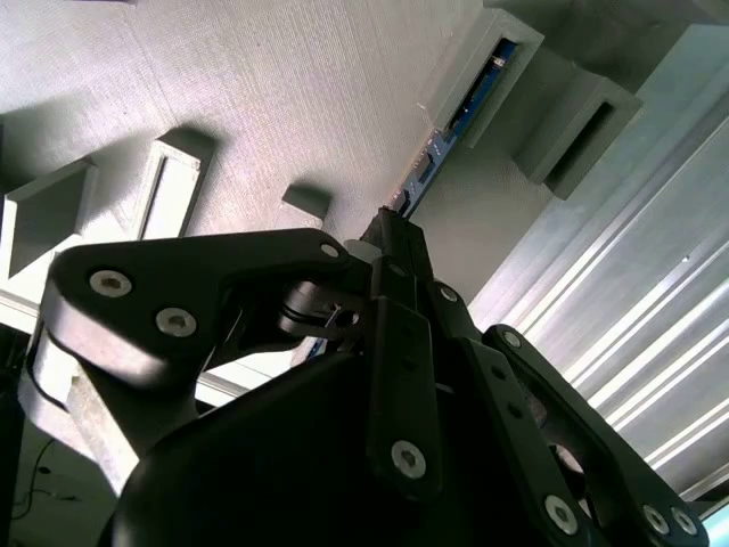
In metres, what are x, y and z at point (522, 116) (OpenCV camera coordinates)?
(0.055, -0.053, 0.155)

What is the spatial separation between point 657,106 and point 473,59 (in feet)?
0.255

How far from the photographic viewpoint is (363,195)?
0.172 metres

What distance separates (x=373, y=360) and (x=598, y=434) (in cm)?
5.7

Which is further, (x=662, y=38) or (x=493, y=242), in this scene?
(x=493, y=242)

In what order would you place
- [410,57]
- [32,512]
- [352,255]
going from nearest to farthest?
[352,255] < [410,57] < [32,512]

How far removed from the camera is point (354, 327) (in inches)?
4.17

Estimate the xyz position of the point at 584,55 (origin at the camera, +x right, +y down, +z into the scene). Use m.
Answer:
(0.072, -0.069, 0.144)

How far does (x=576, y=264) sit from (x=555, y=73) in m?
0.080

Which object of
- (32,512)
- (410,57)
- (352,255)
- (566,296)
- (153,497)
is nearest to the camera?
(153,497)

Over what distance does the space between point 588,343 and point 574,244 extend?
0.056 metres

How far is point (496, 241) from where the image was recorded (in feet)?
0.594

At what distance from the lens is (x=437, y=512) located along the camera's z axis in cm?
6.7

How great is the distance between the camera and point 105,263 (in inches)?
3.06

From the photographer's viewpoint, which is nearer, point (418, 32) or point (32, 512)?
point (418, 32)

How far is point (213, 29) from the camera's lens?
0.474ft

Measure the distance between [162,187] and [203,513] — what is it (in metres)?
0.136

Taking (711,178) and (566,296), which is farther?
(566,296)

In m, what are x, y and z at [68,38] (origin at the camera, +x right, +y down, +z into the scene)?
(-0.098, -0.077, 0.148)

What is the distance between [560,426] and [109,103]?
174mm

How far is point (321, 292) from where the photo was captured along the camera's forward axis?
10.7 cm

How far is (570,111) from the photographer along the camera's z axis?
0.139 metres

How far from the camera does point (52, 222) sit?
16.6cm
